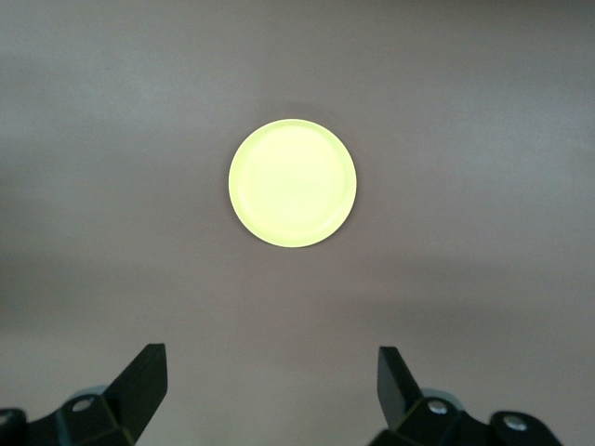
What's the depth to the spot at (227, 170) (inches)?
The depth is 21.1 inches.
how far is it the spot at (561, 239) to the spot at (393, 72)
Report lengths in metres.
Approximately 0.363 metres.
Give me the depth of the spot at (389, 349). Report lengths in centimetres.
Around 13.7 centimetres.
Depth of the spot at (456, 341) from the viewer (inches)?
Somewhere near 22.7 inches.
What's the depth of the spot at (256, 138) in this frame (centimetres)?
That's 51.6 centimetres.
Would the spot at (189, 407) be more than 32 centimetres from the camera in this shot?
yes
